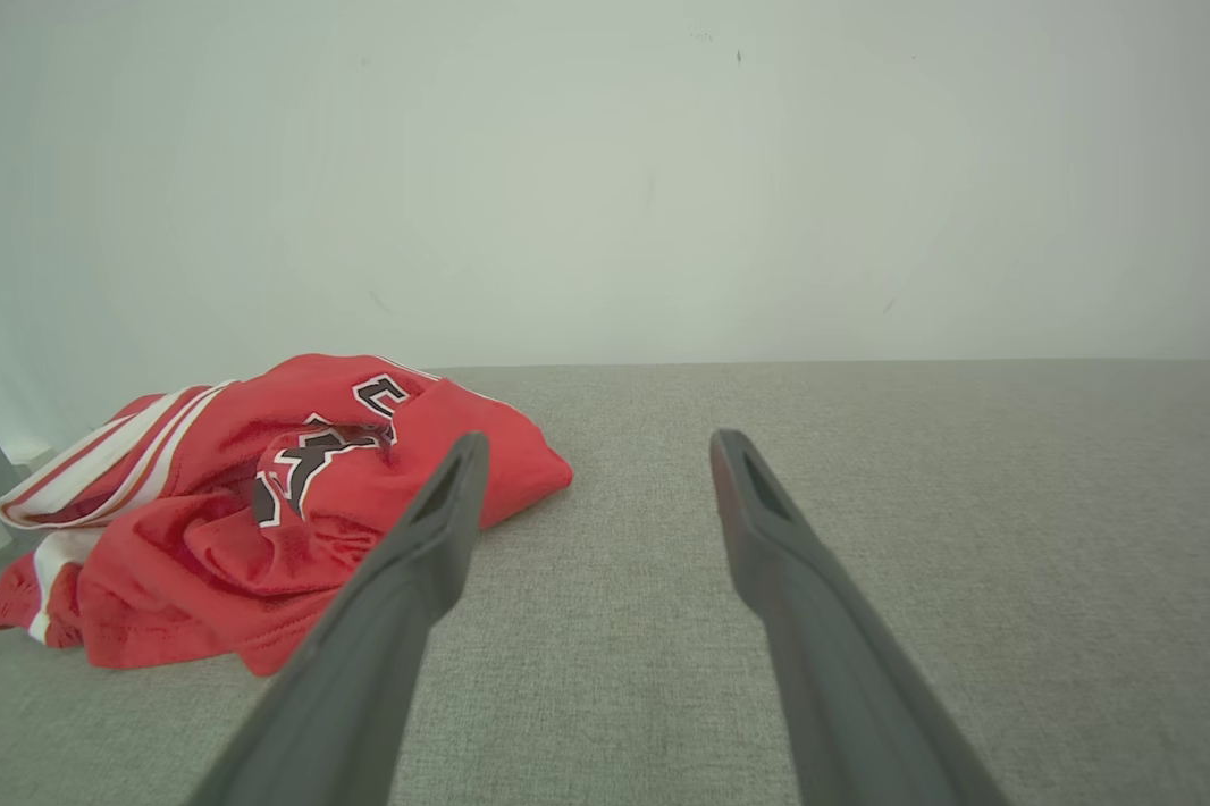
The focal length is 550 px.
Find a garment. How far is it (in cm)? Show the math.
Location: (242, 511)
Edges: (39, 641), (449, 381)
Span in the image = sqrt((449 - 39)**2 + (641 - 381)**2) = 485 px
Physical span ~ 23.4 cm
Distance from the camera = focal length * physical span / span in the image = 550 * 23.4 / 485 = 26.5 cm
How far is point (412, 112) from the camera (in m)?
0.563
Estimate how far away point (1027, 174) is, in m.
0.553
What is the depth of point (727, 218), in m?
0.592
